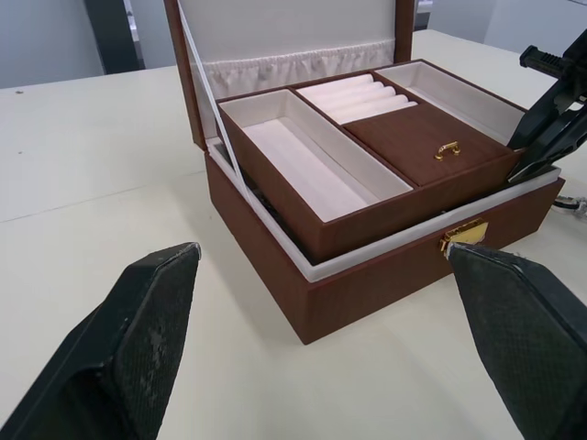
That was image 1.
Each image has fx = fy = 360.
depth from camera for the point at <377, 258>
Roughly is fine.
Looks like 203 mm.
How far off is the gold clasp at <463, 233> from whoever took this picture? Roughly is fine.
Approximately 222 mm.
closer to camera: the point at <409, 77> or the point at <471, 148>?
Closer: the point at <471, 148>
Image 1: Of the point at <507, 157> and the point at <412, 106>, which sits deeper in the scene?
I'd go with the point at <412, 106>.
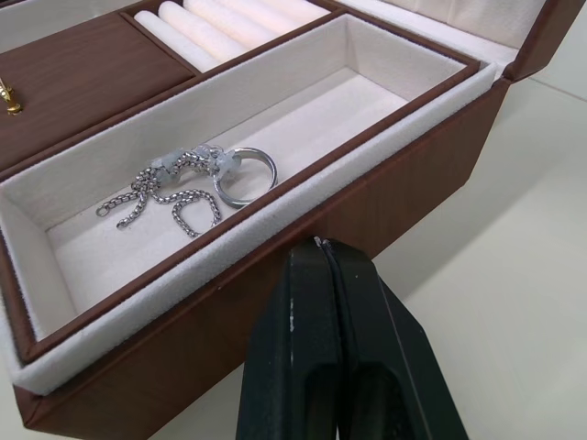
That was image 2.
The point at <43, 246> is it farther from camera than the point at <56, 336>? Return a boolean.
True
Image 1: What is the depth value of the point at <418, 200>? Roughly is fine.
The depth is 204 mm.
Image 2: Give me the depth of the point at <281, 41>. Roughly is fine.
The camera is 152 mm from the point at <281, 41>.
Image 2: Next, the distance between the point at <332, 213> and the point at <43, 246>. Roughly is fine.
Around 99 mm, point to point.
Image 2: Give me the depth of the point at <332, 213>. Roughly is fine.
108 mm, roughly.
